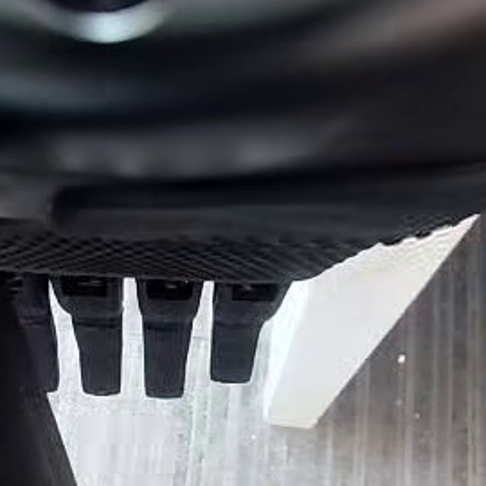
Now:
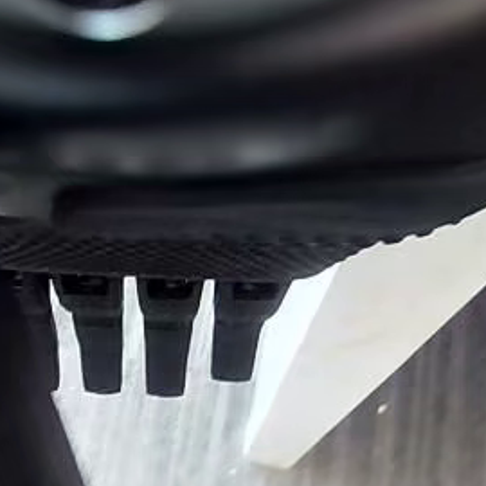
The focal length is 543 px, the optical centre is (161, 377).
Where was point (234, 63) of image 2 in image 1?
on the gripper
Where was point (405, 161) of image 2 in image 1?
on the gripper
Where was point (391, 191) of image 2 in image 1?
on the gripper
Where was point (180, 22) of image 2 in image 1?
on the gripper
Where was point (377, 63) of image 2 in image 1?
on the gripper
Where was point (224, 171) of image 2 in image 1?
on the gripper
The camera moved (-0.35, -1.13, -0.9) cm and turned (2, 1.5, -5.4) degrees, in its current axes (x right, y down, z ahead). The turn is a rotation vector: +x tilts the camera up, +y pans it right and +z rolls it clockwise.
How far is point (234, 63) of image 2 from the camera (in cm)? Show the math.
Match in image 1: it moves with the camera, so can't triangulate
Depth ~ 4.6 cm
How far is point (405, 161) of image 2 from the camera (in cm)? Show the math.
Match in image 1: it moves with the camera, so can't triangulate
Depth ~ 5.7 cm
